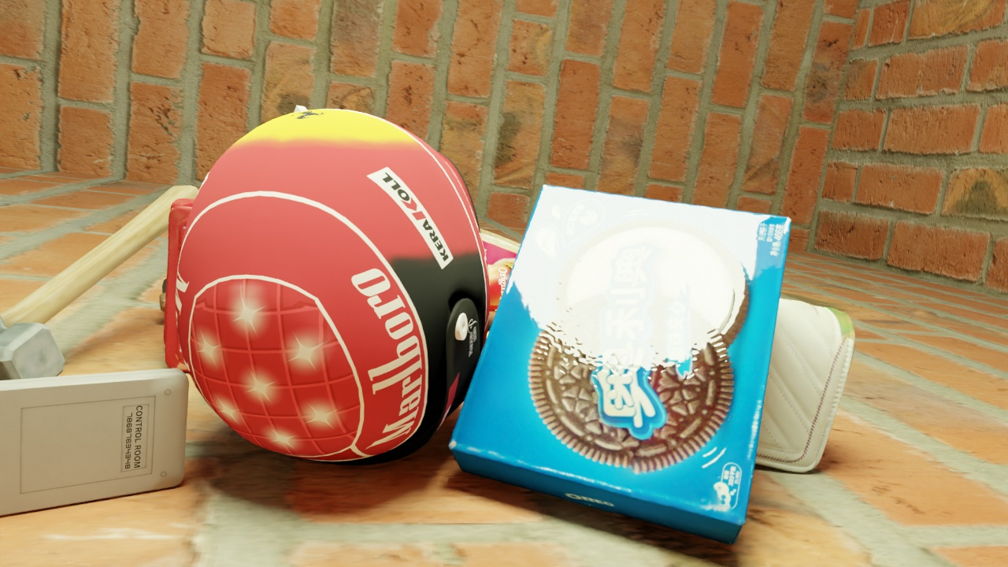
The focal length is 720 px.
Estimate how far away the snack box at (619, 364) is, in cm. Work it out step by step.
Edges: (671, 201), (594, 507)
Real size ≈ 23.1 cm
Size in the image = √((671 - 594)² + (507 - 201)²) = 316 px
Depth = focal length · real size / size in the image = 720 · 23.1 / 316 = 52.6 cm
